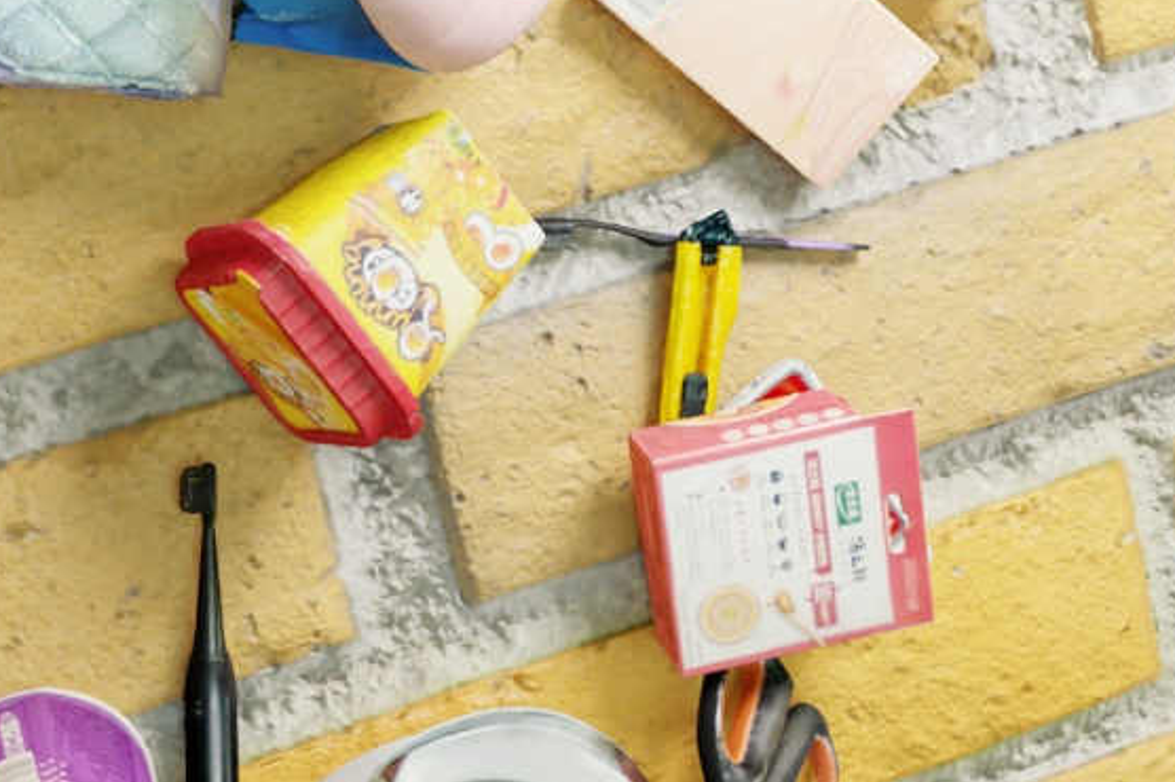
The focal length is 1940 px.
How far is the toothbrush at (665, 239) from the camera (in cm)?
93.0
